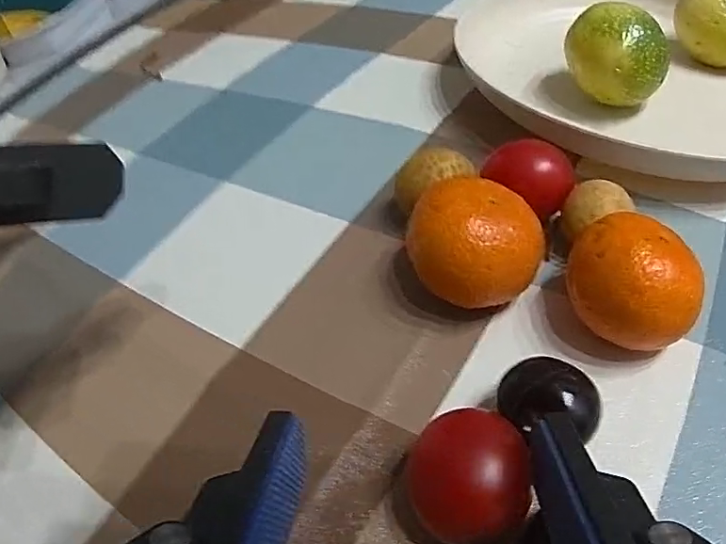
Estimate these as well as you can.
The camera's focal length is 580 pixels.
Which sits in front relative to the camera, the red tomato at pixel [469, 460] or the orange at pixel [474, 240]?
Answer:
the red tomato
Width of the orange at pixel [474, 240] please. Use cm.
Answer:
4.0 centimeters
